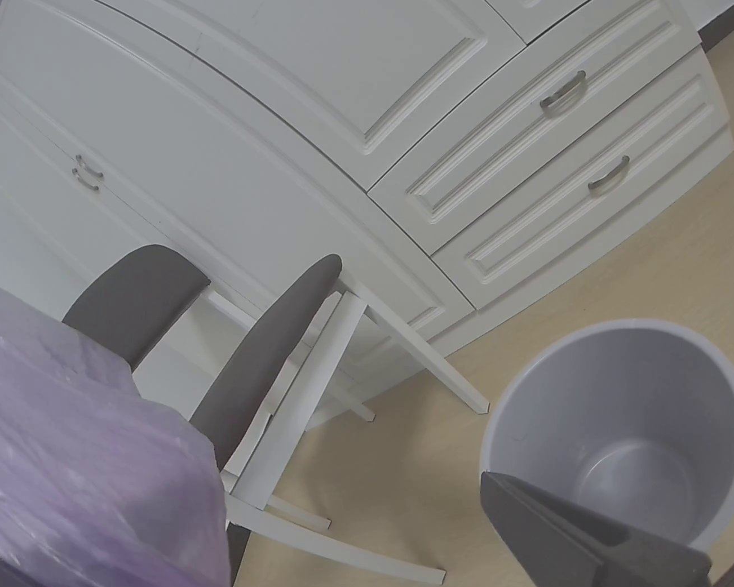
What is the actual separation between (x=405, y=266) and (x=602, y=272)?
0.44m

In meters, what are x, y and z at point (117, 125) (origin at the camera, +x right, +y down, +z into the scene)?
(-0.554, -0.409, 0.490)

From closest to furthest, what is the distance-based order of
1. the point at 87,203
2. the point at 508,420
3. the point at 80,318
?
the point at 508,420
the point at 80,318
the point at 87,203

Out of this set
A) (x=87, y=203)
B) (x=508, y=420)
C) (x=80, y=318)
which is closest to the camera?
(x=508, y=420)

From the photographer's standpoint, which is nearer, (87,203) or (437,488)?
(437,488)

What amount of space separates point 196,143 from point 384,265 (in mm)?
475

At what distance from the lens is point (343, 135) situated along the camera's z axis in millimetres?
507

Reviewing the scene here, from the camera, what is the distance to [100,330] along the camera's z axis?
1.504 ft

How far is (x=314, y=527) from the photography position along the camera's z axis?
2.041 feet

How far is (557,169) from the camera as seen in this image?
0.49m

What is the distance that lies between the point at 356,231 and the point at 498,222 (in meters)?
0.28

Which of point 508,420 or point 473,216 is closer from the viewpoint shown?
point 508,420

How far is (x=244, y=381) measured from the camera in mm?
280

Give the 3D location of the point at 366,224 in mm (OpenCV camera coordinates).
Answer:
(1, -140, 593)

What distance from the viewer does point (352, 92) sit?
18.36 inches

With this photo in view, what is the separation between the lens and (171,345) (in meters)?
0.85

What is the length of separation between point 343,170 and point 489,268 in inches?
14.26

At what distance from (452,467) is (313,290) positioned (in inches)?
17.26

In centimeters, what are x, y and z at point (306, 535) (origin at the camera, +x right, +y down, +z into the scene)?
(-6.4, 27.0, 25.7)

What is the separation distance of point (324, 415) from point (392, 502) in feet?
1.58

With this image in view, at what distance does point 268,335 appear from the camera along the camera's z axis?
0.33 m

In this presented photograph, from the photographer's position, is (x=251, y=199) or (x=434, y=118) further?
(x=251, y=199)

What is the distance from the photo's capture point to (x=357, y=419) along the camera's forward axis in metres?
0.86
